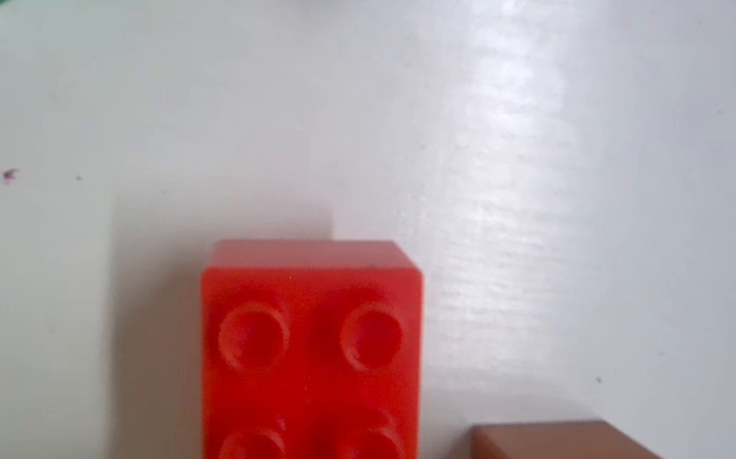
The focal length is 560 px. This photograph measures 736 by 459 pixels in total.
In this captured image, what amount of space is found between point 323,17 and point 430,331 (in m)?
0.06

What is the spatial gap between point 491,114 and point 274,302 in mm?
64

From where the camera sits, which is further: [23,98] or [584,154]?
[584,154]

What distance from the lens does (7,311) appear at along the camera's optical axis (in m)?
0.10

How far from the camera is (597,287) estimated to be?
0.13 metres

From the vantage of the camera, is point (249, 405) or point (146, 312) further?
point (146, 312)

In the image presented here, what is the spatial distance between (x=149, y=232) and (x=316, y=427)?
47 mm

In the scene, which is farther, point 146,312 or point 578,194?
point 578,194

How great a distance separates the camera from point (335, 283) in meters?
0.08

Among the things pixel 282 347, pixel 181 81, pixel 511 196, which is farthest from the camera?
pixel 511 196

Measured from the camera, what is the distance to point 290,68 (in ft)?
0.35

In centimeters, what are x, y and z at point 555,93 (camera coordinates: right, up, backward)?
(3.9, 2.7, -12.2)

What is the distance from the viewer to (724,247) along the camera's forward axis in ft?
0.45

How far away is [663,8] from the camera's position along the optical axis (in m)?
0.13

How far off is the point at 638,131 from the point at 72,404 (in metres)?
0.13

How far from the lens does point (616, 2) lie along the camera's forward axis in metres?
0.12

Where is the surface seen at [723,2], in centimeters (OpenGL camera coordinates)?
(7.7, 4.8, -13.0)

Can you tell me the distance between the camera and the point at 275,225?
109 millimetres

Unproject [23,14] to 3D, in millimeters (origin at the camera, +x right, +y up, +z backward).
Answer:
(-63, 37, -93)

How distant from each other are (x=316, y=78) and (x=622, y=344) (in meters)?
0.09

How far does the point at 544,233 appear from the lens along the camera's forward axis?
124 millimetres

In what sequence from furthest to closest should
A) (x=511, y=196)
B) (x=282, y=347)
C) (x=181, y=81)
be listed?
1. (x=511, y=196)
2. (x=181, y=81)
3. (x=282, y=347)
